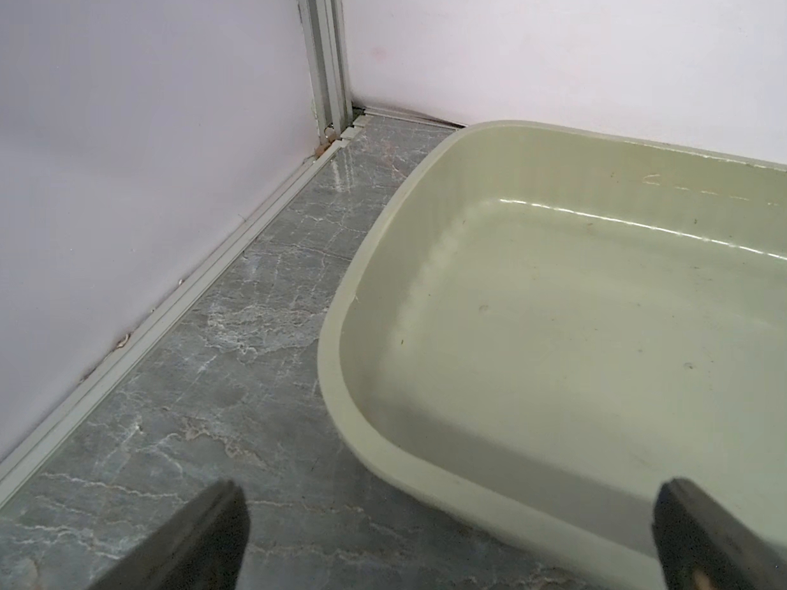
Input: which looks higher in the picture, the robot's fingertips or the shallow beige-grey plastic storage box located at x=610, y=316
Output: the shallow beige-grey plastic storage box located at x=610, y=316
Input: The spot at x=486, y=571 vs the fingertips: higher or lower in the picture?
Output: lower
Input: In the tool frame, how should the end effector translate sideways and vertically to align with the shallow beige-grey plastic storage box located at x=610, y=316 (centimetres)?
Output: 10.6cm to the right, 6.4cm down
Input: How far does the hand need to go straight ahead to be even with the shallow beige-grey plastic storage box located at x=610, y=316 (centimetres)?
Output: 16.4cm
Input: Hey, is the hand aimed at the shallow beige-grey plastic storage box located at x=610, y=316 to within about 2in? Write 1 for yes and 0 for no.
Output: 0
